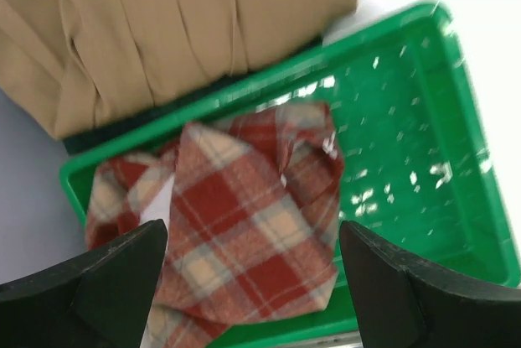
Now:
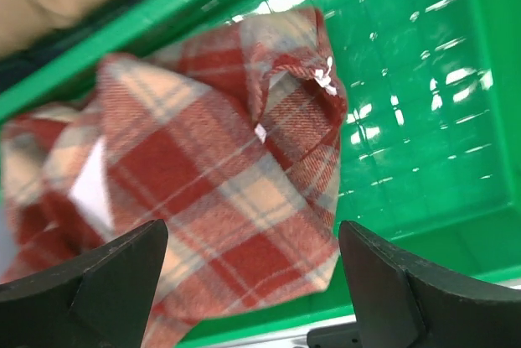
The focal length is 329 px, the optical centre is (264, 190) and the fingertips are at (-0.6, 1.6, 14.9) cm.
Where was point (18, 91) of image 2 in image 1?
[120, 142]
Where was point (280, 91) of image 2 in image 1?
[298, 154]
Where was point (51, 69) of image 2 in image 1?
[146, 128]
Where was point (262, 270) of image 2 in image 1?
[277, 286]
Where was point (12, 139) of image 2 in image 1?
[103, 174]
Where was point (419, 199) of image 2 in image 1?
[400, 242]
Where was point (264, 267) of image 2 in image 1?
[278, 283]
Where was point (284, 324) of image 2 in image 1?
[290, 337]
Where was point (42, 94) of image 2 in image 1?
[137, 144]
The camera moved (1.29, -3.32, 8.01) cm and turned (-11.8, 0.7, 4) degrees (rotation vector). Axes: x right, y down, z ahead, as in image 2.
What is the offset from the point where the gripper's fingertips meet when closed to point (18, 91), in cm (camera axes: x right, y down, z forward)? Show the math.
In image 1: (120, 142)
Lens distortion: small
Without the rotation = (120, 142) rotated by (11.8, -0.7, -4) degrees = (102, 80)
Parallax in x = 102 - 18 = 84 px
Pixels from centre = 102 - 264 = -162 px
Depth = (focal length * move right - pixels from centre * move ahead) / parallax = (329 * 1.29 - (-162) * 8.01) / 84 = (424.41 - (-1297.62)) / 84 = 1722.03 / 84 = 20.5 cm
Right of the camera: about -15.5 cm
Down from the camera: about -6.2 cm
Offset = (right, down, depth) - fingertips = (-15.5, -6.2, 20.5) - (-0.6, 1.6, 14.9) = (-14.9, -7.8, 5.6) cm
If I closed now, would that point be between the fingertips? no
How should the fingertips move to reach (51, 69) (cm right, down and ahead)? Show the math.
In image 1: (146, 128)
Lens distortion: small
Without the rotation = (146, 128) rotated by (11.8, -0.7, -4) degrees = (127, 63)
Parallax in x = 127 - 51 = 76 px
Pixels from centre = 127 - 264 = -137 px
Depth = (focal length * move right - pixels from centre * move ahead) / parallax = (329 * 1.29 - (-137) * 8.01) / 76 = (424.41 - (-1097.37)) / 76 = 1521.78 / 76 = 20.0 cm
Right of the camera: about -13.1 cm
Down from the camera: about -7.4 cm
Offset = (right, down, depth) - fingertips = (-13.1, -7.4, 20.0) - (-0.6, 1.6, 14.9) = (-12.5, -9.0, 5.1) cm
If I closed now, would that point be between the fingertips? no
